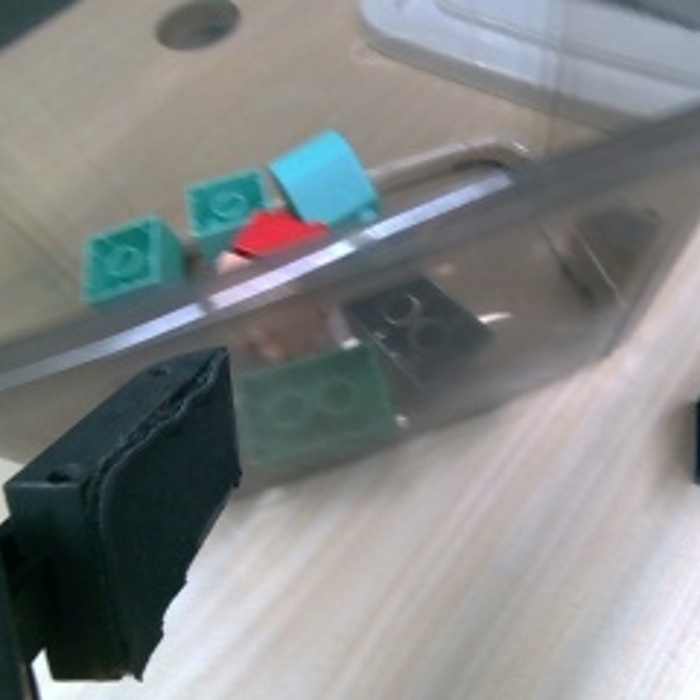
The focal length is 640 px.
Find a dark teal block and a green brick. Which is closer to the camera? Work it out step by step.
Dark teal block: at (319, 415), depth ≈ 18.6 cm
Green brick: at (132, 255), depth ≈ 25.1 cm
Compare the depths: 18.6 < 25.1
Answer: dark teal block
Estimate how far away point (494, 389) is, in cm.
22.7
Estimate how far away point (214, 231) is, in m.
0.25
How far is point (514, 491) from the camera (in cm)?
21.9
